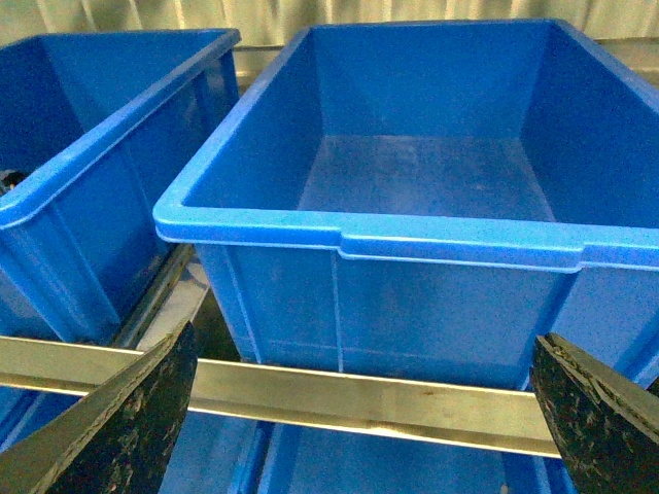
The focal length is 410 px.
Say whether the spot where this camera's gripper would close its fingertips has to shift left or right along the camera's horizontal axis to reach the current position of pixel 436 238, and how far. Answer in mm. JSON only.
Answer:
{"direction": "right", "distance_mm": 45}

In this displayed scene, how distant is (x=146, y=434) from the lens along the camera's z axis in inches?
3.07

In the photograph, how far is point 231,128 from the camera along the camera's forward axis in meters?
0.329

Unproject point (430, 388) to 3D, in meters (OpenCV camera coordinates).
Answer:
(0.072, 0.098, 0.291)

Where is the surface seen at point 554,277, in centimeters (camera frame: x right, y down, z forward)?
(11.9, 1.4, 21.7)

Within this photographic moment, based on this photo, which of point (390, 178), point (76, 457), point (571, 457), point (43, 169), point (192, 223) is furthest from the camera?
point (390, 178)

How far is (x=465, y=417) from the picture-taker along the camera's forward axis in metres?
0.305

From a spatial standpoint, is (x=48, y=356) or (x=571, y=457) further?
(x=48, y=356)

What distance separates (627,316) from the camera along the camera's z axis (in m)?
0.235

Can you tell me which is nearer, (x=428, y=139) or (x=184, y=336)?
(x=184, y=336)

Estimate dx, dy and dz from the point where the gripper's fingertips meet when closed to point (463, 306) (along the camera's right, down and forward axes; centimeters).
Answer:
(7.3, 1.0, 14.5)

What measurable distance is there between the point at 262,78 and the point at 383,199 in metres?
0.219

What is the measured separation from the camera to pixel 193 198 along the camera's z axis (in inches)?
10.35

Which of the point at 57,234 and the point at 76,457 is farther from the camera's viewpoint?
the point at 57,234

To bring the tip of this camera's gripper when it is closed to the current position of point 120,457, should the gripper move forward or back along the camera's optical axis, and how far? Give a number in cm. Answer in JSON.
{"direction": "back", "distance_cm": 2.9}

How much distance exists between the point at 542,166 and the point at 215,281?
1.528ft

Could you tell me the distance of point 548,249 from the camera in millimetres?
195

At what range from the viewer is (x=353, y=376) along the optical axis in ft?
0.973

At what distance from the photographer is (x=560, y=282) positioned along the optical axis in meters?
0.219

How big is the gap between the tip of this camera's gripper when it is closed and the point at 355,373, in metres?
0.242

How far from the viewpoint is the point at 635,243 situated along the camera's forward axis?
0.628 ft

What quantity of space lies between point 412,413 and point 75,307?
0.936ft

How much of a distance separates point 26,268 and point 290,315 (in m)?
0.198

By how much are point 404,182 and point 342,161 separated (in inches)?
4.48

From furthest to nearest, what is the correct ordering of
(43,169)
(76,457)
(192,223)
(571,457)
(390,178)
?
(390,178) → (43,169) → (192,223) → (571,457) → (76,457)

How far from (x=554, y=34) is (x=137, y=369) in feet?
2.079

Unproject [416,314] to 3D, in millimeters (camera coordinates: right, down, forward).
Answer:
(55, 40, 261)
